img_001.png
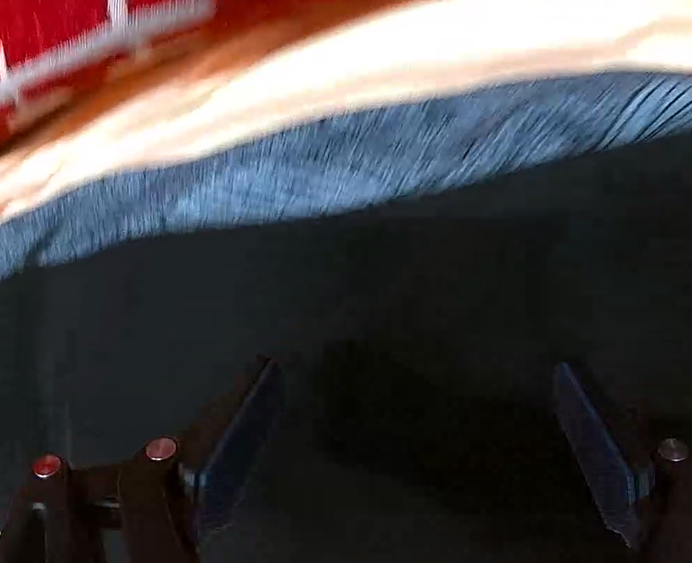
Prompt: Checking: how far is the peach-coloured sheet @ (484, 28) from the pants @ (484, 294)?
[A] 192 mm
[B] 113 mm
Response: [B] 113 mm

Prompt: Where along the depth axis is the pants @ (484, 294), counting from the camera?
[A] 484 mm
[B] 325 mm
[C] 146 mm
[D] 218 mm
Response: [C] 146 mm

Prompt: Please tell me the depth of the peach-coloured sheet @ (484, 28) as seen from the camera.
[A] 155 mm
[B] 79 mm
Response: [A] 155 mm

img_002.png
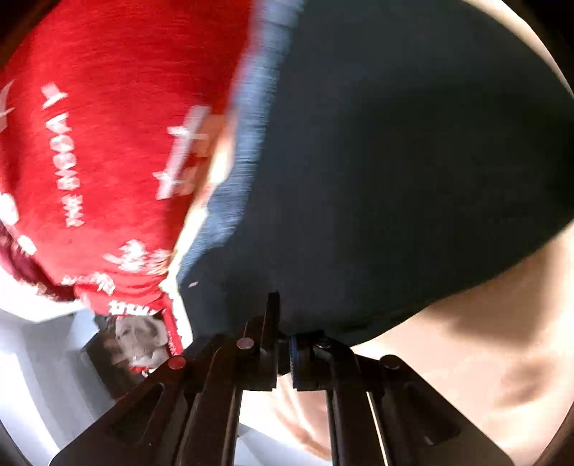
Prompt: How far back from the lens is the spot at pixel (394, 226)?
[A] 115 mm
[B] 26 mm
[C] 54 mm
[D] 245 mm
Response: [A] 115 mm

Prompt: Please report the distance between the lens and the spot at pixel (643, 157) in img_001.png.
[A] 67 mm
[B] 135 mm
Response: [B] 135 mm

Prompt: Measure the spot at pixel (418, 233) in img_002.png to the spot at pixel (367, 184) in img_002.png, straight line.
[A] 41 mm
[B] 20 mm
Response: [A] 41 mm

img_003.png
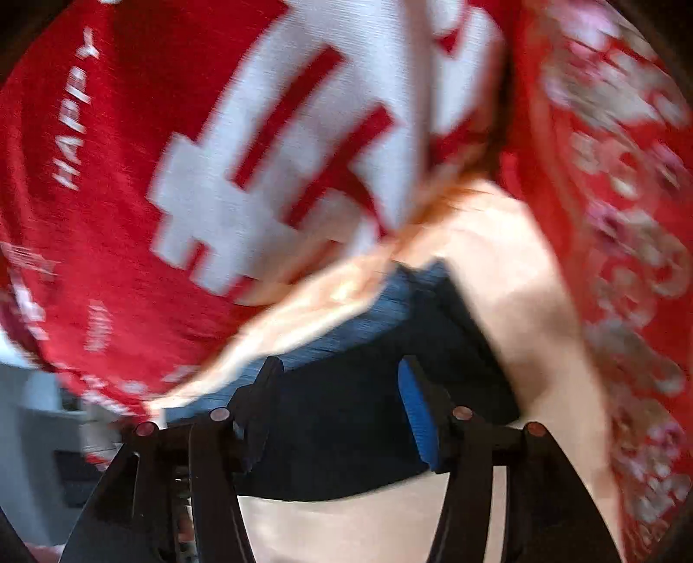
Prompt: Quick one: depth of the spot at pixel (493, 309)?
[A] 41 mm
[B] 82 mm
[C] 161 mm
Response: [C] 161 mm

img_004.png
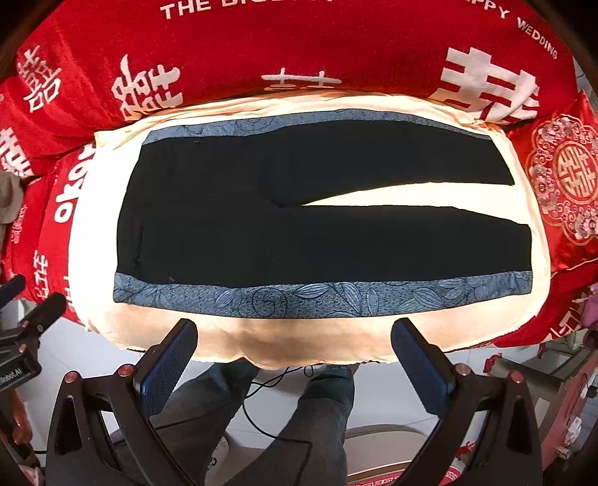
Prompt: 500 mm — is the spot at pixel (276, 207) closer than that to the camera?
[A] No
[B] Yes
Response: [B] Yes

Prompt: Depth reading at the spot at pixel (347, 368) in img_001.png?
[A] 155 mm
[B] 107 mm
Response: [A] 155 mm

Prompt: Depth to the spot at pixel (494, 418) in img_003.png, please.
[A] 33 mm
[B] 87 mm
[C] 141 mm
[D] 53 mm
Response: [C] 141 mm

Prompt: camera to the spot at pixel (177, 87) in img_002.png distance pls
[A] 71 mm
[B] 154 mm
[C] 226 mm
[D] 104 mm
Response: [B] 154 mm

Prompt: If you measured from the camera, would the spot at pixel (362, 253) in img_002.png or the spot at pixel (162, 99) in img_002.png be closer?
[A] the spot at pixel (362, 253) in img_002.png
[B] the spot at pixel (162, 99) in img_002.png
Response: [A] the spot at pixel (362, 253) in img_002.png

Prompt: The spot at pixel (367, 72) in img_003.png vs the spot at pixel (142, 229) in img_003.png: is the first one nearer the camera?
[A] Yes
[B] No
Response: [A] Yes

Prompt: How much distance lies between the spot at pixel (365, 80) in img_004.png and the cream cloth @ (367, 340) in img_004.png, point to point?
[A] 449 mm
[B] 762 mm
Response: [A] 449 mm

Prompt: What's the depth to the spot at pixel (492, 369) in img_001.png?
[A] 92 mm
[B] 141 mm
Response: [B] 141 mm

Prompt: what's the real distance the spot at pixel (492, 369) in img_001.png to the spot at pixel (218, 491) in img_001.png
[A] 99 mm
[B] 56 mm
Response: [A] 99 mm

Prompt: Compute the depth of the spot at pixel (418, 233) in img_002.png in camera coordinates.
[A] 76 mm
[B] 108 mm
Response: [B] 108 mm

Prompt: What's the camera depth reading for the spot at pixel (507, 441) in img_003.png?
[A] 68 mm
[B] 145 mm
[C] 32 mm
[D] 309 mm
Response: [A] 68 mm

